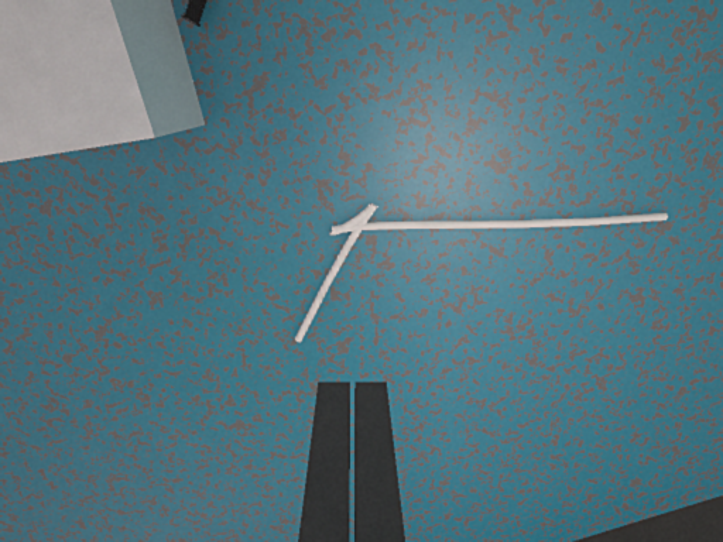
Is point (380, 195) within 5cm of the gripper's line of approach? yes
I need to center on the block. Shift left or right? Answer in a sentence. From the hand's current position, the block is to the left.
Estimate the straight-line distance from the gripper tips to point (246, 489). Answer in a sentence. Distance from the claw tips to point (246, 489) is estimated at 21.9cm.
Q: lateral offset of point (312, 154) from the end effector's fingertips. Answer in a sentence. The off-center distance of point (312, 154) from the gripper centerline is 1.8cm left.
